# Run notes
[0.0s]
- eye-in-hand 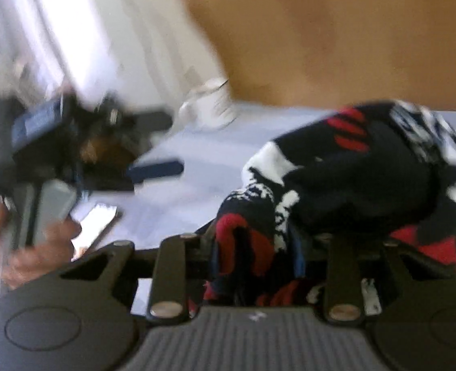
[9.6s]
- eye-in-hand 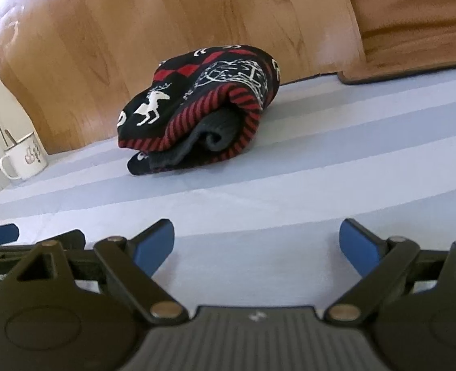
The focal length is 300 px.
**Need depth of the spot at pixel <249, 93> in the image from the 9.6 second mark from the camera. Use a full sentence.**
The distance from the camera to the spot at pixel <249, 93> in the image from the 9.6 second mark is 25.0 centimetres.

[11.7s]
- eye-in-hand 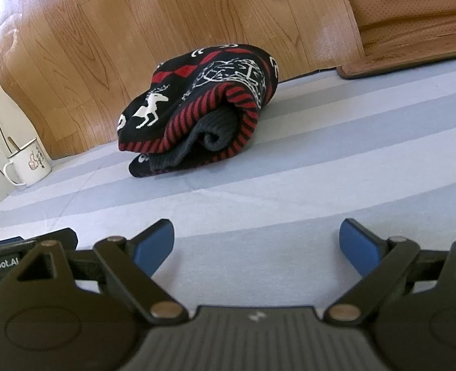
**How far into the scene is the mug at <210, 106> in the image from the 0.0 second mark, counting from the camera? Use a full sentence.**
The z-distance from the camera to the mug at <210, 106> in the image from the 0.0 second mark is 65.5 centimetres.

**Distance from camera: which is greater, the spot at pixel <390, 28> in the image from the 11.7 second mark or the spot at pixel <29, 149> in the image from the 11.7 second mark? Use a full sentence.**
Depth comparison of the spot at pixel <390, 28> in the image from the 11.7 second mark and the spot at pixel <29, 149> in the image from the 11.7 second mark: the farther is the spot at pixel <29, 149> in the image from the 11.7 second mark.

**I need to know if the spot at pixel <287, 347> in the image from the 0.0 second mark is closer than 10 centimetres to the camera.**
yes

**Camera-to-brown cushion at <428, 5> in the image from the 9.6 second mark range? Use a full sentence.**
The distance from the camera to the brown cushion at <428, 5> in the image from the 9.6 second mark is 33.6 centimetres.

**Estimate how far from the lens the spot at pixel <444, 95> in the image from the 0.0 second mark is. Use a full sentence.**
In camera coordinates, the spot at pixel <444, 95> in the image from the 0.0 second mark has a depth of 36.1 centimetres.

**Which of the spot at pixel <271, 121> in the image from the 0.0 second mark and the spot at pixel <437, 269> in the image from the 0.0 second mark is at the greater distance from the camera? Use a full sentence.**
In terms of distance to the camera, between the spot at pixel <271, 121> in the image from the 0.0 second mark and the spot at pixel <437, 269> in the image from the 0.0 second mark the larger belongs to the spot at pixel <271, 121> in the image from the 0.0 second mark.

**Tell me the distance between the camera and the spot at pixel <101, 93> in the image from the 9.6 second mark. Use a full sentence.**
The spot at pixel <101, 93> in the image from the 9.6 second mark has a depth from the camera of 52.8 centimetres.

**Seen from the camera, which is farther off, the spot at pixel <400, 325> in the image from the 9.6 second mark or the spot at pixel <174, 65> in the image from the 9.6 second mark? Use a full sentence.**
Given the spot at pixel <400, 325> in the image from the 9.6 second mark and the spot at pixel <174, 65> in the image from the 9.6 second mark, the farther one from the lens is the spot at pixel <174, 65> in the image from the 9.6 second mark.

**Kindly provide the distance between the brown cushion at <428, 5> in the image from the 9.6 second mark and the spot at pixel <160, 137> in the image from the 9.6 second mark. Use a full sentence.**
The spot at pixel <160, 137> in the image from the 9.6 second mark lies at a distance from the brown cushion at <428, 5> in the image from the 9.6 second mark of about 45.3 centimetres.

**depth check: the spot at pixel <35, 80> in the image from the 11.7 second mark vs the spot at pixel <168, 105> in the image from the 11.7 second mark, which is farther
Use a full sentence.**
In terms of distance to the camera, between the spot at pixel <35, 80> in the image from the 11.7 second mark and the spot at pixel <168, 105> in the image from the 11.7 second mark the larger belongs to the spot at pixel <35, 80> in the image from the 11.7 second mark.

